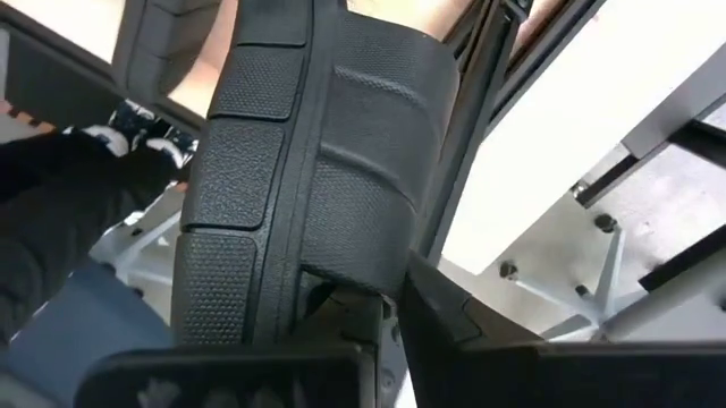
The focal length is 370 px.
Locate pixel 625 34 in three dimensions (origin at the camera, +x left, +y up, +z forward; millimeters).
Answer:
(-211, 133, 293)

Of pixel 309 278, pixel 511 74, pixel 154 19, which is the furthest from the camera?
pixel 511 74

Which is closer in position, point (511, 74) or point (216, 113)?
point (216, 113)

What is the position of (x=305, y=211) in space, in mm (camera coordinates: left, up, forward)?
(13, -2, 84)

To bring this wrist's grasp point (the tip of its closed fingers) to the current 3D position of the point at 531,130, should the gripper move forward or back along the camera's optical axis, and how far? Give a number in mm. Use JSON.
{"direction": "forward", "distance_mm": 231}

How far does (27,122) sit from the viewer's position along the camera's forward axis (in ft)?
3.870

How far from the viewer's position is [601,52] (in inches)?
11.82

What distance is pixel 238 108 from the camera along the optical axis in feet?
0.289

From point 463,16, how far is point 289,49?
0.782ft

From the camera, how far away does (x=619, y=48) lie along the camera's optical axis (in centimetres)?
29.9

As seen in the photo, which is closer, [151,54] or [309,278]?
[309,278]

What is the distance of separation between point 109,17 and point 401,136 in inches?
11.95

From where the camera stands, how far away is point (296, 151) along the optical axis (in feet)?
0.285

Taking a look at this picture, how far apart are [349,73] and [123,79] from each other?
8.68 inches

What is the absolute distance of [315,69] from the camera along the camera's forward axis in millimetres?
93

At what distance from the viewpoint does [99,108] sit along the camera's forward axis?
1.154m

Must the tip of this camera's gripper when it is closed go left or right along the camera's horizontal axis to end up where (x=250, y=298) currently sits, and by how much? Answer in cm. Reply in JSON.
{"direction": "left", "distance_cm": 3.4}

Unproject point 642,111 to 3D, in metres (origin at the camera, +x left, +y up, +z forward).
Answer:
(-0.253, 0.080, 0.329)

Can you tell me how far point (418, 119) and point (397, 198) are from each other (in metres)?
0.022

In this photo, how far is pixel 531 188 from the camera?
373mm

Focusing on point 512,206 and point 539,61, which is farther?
point 512,206

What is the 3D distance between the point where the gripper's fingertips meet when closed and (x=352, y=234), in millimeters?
29

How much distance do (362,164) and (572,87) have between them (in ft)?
1.004

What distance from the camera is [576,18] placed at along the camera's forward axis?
0.889 ft

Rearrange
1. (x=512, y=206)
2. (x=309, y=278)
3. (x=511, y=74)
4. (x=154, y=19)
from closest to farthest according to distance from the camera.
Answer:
(x=309, y=278)
(x=154, y=19)
(x=511, y=74)
(x=512, y=206)

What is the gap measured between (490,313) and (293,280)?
0.134ft

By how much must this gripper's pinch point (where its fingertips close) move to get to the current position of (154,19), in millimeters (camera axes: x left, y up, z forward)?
(137, 129, 116)
